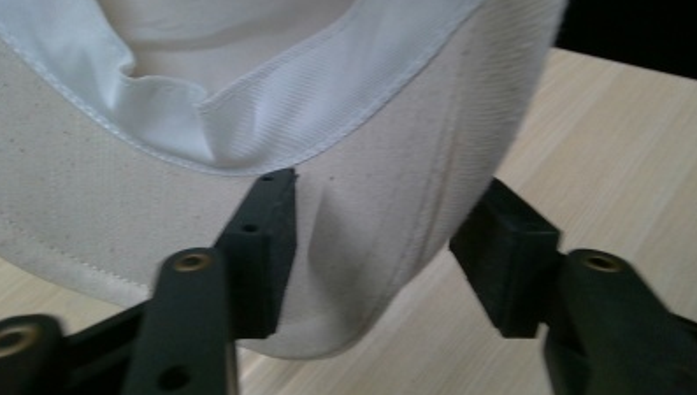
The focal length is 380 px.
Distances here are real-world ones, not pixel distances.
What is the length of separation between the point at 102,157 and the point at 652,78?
41.9 cm

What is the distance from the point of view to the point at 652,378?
0.047 m

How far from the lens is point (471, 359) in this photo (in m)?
0.214

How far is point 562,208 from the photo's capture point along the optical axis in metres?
0.265

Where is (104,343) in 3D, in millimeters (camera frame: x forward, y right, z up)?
(65, -42, -25)

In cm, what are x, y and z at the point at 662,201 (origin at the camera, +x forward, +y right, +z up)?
(25.4, 21.3, -0.2)

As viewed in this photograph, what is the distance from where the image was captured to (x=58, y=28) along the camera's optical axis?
6.18 inches

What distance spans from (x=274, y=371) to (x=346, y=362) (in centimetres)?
4.5

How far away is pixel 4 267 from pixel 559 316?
430 millimetres

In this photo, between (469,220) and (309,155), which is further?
(309,155)

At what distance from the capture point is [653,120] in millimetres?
301

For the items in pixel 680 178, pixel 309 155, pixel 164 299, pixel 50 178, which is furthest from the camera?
pixel 680 178

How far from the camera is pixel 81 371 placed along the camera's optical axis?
0.060 meters

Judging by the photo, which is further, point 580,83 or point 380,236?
point 580,83

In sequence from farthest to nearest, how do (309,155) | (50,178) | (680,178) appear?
(680,178) > (50,178) > (309,155)

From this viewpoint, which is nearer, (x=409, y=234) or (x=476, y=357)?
(x=409, y=234)

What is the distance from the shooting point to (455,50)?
83 mm

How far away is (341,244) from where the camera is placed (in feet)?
0.353

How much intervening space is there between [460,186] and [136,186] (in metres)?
0.135

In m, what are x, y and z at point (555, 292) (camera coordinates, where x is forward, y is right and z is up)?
(0.077, 0.042, -0.019)

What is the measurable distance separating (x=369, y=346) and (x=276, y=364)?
0.058m

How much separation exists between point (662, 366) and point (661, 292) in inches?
8.75

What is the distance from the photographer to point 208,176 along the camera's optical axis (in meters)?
0.160
